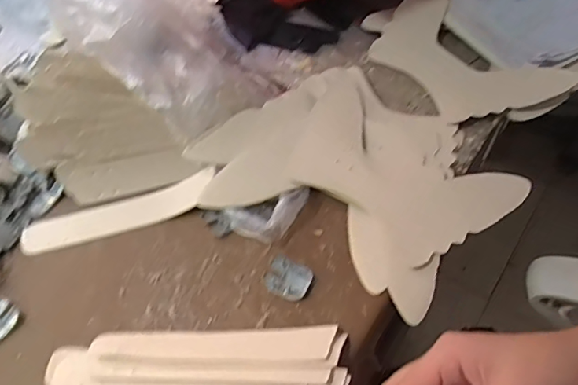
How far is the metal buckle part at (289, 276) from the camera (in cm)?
42.8
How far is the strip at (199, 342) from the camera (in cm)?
38.9
